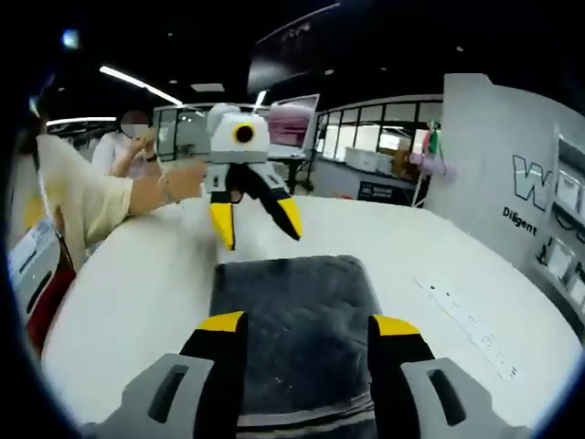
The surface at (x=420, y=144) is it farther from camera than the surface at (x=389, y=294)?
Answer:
yes
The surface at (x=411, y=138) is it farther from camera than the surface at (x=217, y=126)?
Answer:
yes
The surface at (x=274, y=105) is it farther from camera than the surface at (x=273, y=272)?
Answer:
yes
